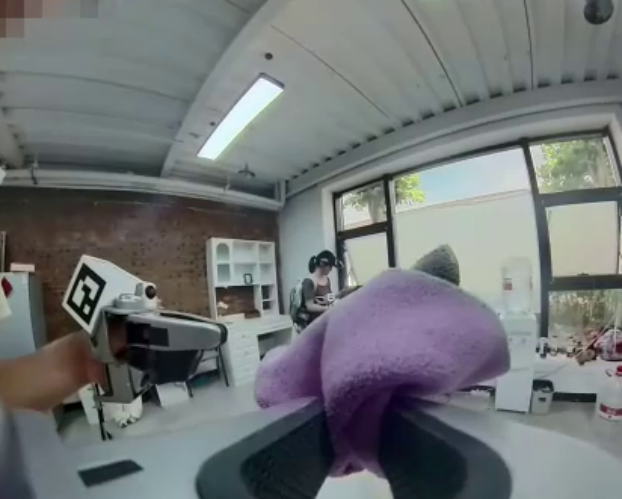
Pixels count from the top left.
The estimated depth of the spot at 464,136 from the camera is 1.96 meters.
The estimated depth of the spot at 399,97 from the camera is 1.94 meters.
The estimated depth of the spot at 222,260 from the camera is 3.26 meters.
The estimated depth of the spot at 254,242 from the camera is 3.68 meters.
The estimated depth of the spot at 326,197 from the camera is 3.55 meters.
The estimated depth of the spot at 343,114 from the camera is 2.27 meters.
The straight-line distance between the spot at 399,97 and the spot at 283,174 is 2.22 meters.
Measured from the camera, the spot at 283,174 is 3.74 meters away.
